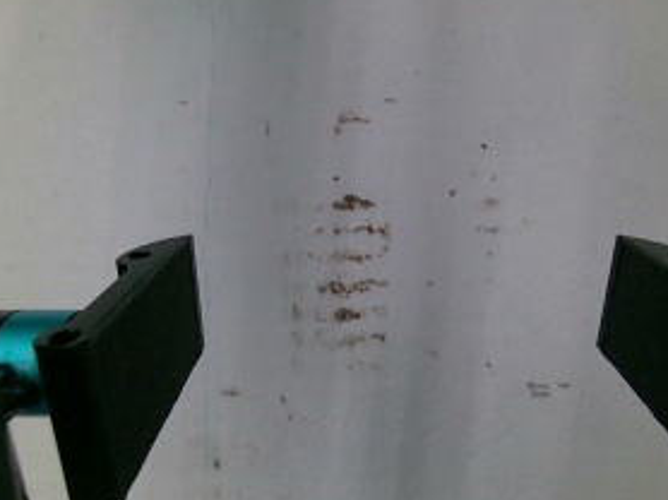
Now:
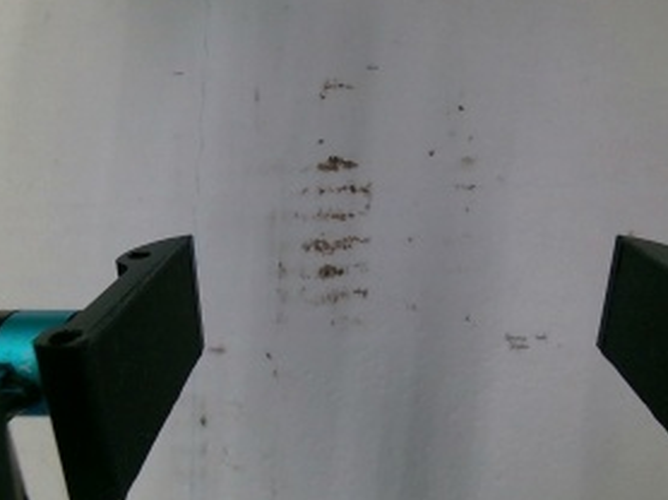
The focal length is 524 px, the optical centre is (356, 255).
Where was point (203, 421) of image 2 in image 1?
[216, 464]
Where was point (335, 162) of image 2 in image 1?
[351, 200]
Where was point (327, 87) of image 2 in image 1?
[343, 121]
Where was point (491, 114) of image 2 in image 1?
[515, 153]
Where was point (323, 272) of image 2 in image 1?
[339, 316]
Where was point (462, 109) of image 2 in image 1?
[485, 147]
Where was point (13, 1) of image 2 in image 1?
[3, 20]
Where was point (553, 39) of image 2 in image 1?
[582, 75]
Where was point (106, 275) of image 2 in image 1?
hidden
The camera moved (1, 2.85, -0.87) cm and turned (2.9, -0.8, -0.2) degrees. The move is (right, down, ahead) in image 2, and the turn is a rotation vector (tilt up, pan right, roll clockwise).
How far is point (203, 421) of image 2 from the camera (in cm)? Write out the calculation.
Same point in image 1: (216, 464)
Lens distortion: small
With the camera's turn undone = (216, 464) rotated by (-2.9, 0.8, 0.2) degrees = (220, 494)
Shift in y = 494 - 421 = 73 px
Pixels from centre = 494 - 255 = 239 px
Depth = (focal length · move down - pixels from centre · move ahead) / shift = (524 · 2.85 - 239 · (-0.87)) / 73 = (1493.4 - (-207.93)) / 73 = 1701.33 / 73 = 23.3 cm
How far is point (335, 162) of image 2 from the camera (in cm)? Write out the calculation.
Same point in image 1: (351, 200)
Lens distortion: small
With the camera's turn undone = (351, 200) rotated by (-2.9, 0.8, 0.2) degrees = (358, 227)
Shift in y = 227 - 162 = 65 px
Pixels from centre = 227 - 255 = -28 px
Depth = (focal length · move down - pixels from centre · move ahead) / shift = (524 · 2.85 - (-28) · (-0.87)) / 65 = (1493.4 - 24.36) / 65 = 1469.04 / 65 = 22.6 cm
